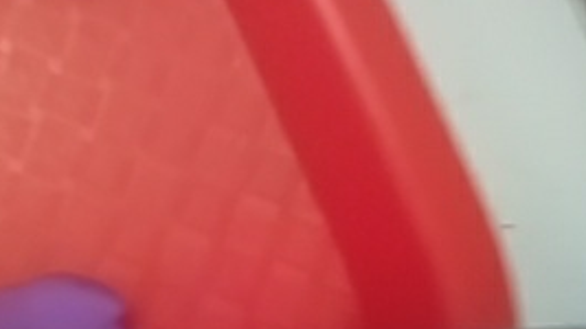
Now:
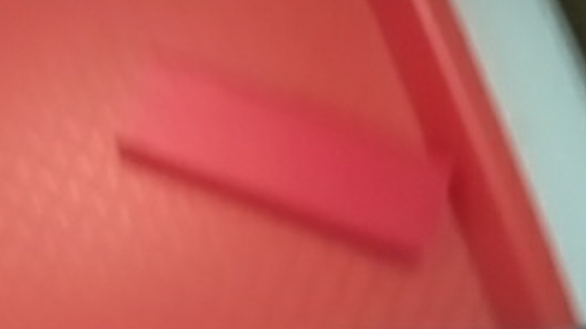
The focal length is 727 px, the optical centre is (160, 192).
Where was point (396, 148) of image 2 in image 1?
out of view
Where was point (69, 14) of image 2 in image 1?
out of view
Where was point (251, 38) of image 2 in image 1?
out of view
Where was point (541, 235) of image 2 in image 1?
out of view
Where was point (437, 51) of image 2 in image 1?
out of view
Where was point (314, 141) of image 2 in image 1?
out of view
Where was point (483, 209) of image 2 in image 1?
out of view
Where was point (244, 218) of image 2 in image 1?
out of view
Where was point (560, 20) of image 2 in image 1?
out of view
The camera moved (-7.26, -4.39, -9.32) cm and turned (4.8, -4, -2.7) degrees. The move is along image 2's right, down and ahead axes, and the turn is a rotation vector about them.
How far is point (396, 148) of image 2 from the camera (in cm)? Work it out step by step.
In image 1: out of view, so can't triangulate
Depth by eye: about 19.7 cm
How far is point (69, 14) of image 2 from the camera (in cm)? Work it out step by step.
In image 1: out of view, so can't triangulate
Depth by eye: about 21.6 cm
